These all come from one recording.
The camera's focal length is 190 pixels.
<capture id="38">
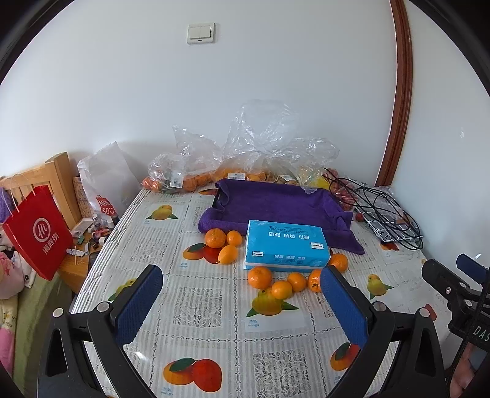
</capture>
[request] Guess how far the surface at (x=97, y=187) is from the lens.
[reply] Approximately 0.494 meters
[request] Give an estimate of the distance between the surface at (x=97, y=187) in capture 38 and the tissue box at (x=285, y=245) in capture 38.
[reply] Approximately 0.605 meters
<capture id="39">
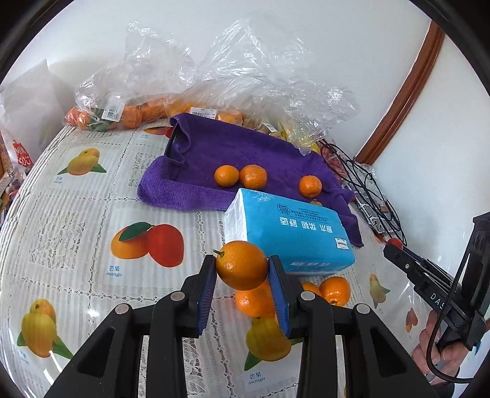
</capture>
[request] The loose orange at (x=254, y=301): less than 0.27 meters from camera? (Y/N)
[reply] Y
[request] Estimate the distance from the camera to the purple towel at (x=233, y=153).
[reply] Approximately 0.343 meters
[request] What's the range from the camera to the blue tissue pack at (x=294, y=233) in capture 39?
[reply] Approximately 0.187 meters
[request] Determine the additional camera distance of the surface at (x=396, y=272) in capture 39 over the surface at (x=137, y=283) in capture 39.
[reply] Approximately 0.173 meters
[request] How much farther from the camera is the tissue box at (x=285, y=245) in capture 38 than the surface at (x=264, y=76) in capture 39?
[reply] 0.123 meters
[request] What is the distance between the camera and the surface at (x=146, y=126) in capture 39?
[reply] Approximately 0.312 meters
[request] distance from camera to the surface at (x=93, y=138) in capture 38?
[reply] Approximately 0.572 meters
